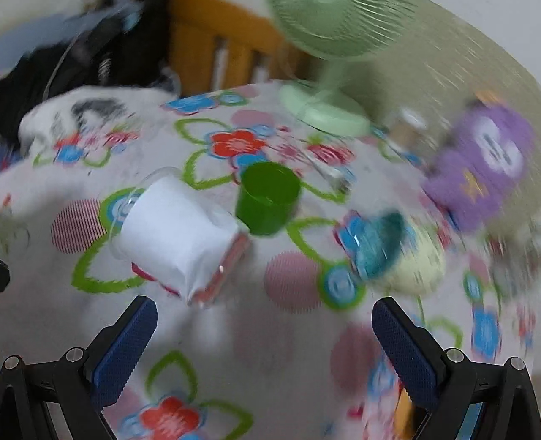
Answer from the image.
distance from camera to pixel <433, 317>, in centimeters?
~22.1 cm
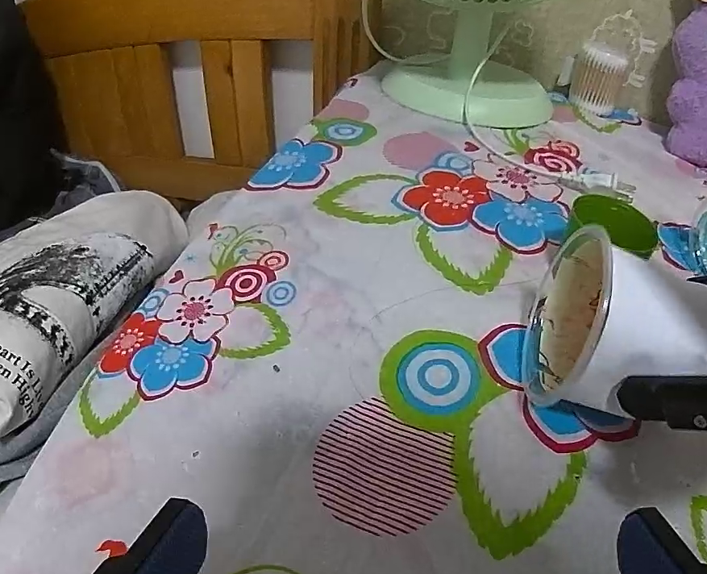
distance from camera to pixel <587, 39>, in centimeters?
~47.3 cm
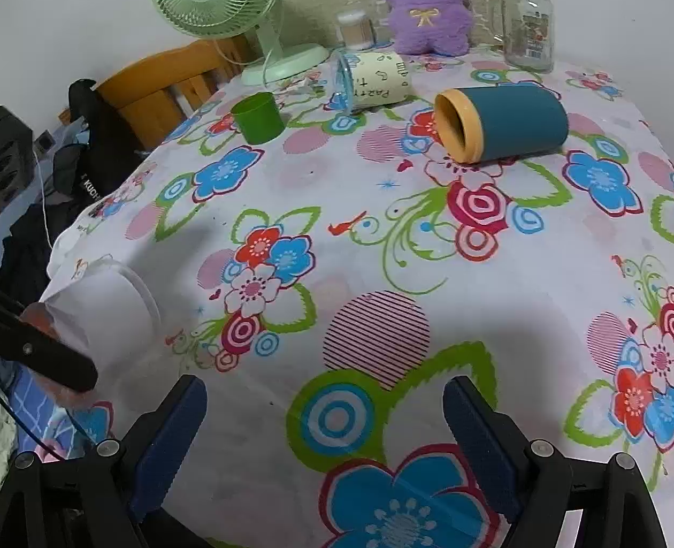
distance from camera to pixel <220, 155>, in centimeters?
~35.8 cm
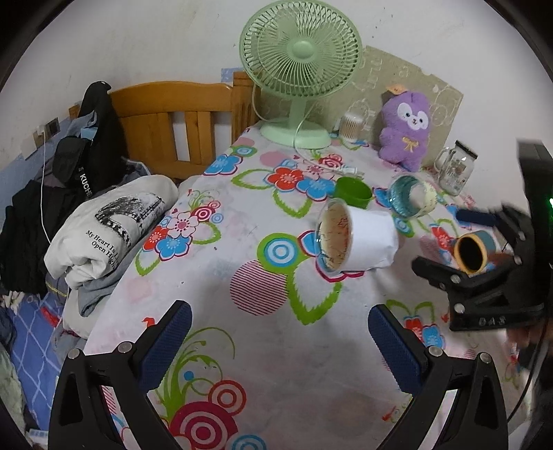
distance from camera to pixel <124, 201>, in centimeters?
~38.1 cm
